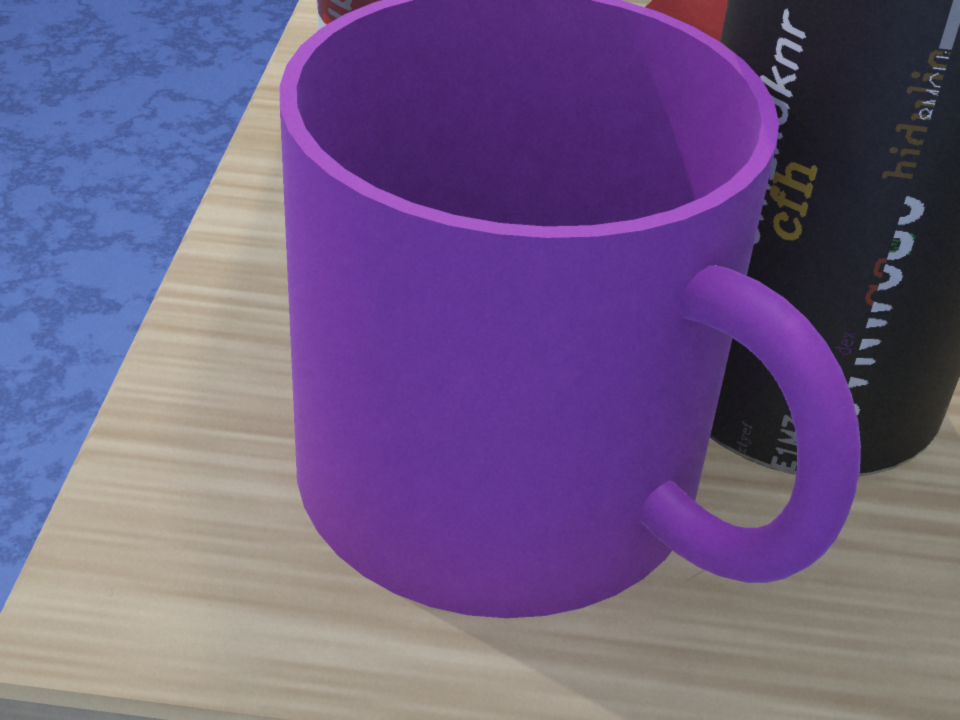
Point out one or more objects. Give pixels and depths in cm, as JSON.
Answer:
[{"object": "mug", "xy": [529, 344], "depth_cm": 22.1}]

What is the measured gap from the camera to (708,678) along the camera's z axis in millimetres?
257

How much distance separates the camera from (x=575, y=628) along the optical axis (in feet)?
0.869

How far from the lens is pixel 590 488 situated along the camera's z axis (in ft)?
0.806

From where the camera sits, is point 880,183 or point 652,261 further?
point 880,183

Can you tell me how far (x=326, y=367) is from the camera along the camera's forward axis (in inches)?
9.67

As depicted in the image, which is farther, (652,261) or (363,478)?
(363,478)

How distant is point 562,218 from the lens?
30.5cm

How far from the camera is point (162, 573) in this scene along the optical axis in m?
0.270

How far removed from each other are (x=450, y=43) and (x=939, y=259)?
0.105 m

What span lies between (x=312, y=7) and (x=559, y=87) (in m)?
0.201

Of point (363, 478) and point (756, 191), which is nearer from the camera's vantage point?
point (756, 191)

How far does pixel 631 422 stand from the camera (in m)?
0.239

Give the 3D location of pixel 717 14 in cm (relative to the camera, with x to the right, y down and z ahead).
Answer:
(7.8, -11.4, 44.8)

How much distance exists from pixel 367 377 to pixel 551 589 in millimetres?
59

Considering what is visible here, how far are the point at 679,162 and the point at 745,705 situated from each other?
0.108m

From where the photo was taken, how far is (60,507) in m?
0.281

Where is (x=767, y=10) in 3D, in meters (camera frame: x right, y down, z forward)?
(0.052, -0.063, 0.244)
